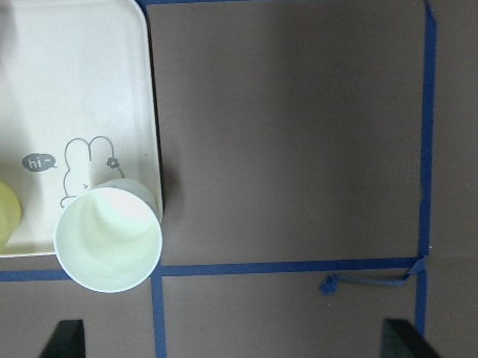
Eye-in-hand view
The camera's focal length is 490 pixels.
Gripper needs to go left or right to reach the white cup at pixel (107,231)?
A) right
B) left
B
how far forward must the claw go to be level with the white cup at pixel (107,231)
A) 13.3cm
B) 26.5cm
C) 52.6cm
D) 104.5cm
B
